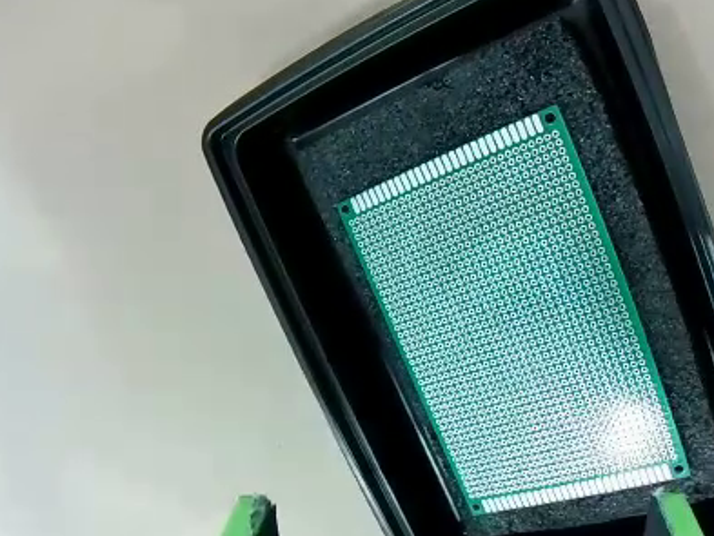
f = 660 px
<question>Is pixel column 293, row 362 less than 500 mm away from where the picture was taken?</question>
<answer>yes</answer>
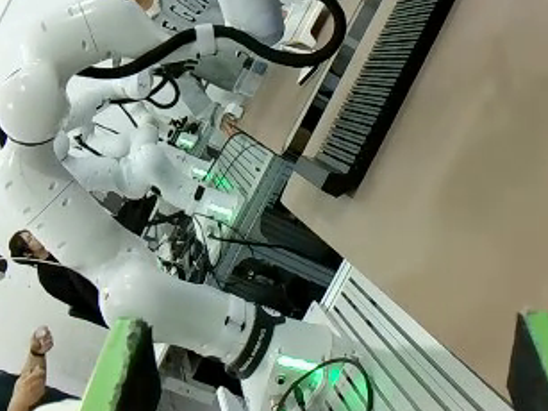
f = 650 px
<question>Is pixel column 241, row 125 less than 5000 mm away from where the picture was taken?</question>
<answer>yes</answer>
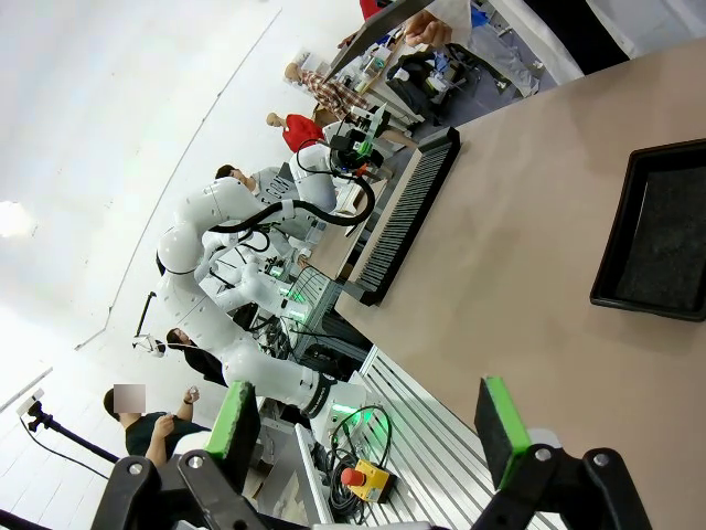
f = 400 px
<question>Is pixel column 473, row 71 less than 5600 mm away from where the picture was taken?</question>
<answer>yes</answer>
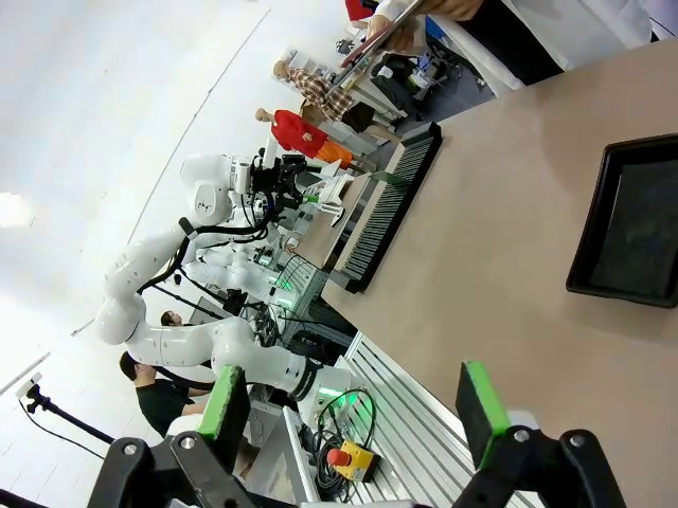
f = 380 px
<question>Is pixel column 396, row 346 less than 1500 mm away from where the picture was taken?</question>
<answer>yes</answer>
